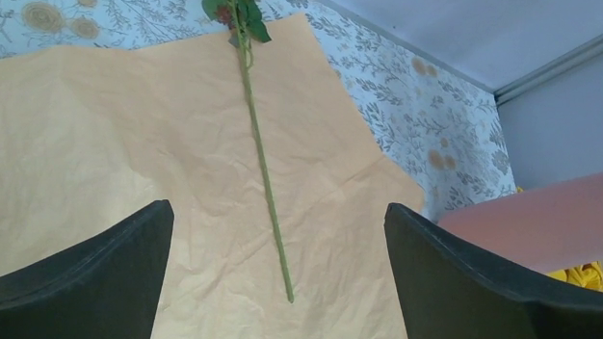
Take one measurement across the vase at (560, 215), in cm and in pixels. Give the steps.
True size ≈ 10.1 cm
Edge pixels: (553, 185), (572, 265)
Size in pixels = sqrt((572 - 553)^2 + (265 - 185)^2) = 82 px
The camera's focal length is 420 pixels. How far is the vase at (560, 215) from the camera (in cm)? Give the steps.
Distance = focal length * true size / size in pixels = 420 * 10.1 / 82 = 51.7 cm
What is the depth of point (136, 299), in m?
0.11
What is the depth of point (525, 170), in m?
0.89
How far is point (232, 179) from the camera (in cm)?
48.1
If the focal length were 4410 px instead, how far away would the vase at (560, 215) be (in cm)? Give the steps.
Distance = focal length * true size / size in pixels = 4410 * 10.1 / 82 = 543.2 cm
